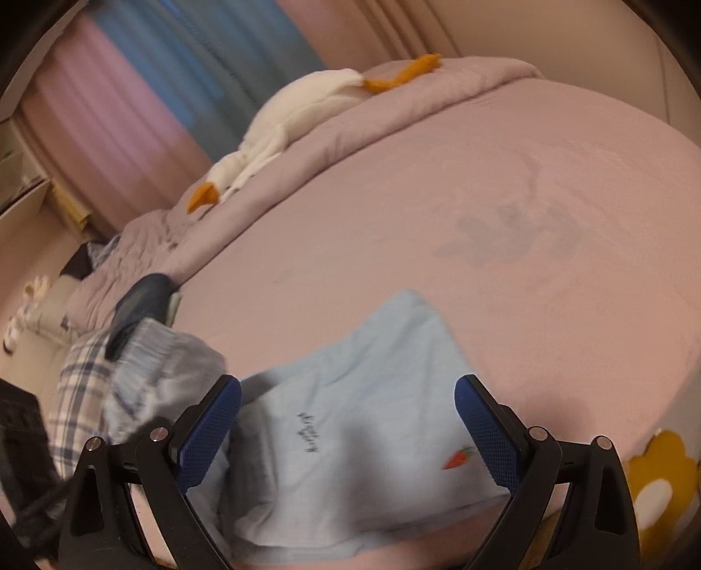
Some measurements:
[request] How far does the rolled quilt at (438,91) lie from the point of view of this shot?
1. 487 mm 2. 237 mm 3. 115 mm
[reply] 1. 487 mm
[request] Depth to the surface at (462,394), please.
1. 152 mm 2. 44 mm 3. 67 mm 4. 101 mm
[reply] 4. 101 mm
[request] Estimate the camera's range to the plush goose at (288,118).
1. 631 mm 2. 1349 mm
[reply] 1. 631 mm
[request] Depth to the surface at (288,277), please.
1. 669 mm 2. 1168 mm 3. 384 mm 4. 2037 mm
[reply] 3. 384 mm
